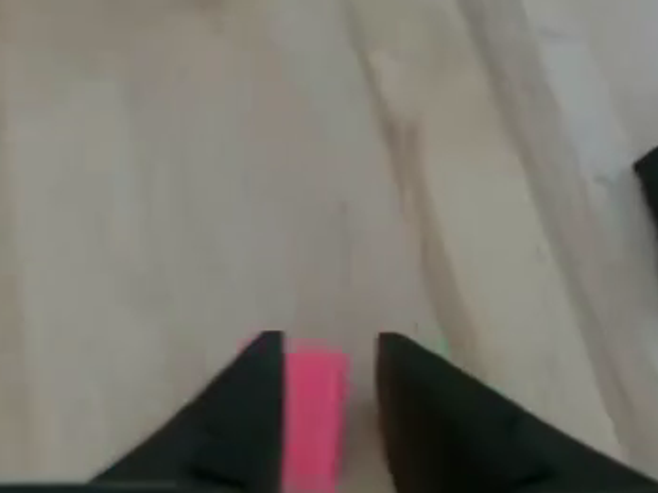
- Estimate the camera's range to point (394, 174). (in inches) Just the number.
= 9.2
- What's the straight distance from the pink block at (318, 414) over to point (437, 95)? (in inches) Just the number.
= 5.4
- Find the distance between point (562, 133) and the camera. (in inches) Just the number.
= 9.7
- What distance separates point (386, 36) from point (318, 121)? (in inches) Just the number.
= 1.9
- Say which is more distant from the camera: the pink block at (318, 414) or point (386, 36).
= point (386, 36)
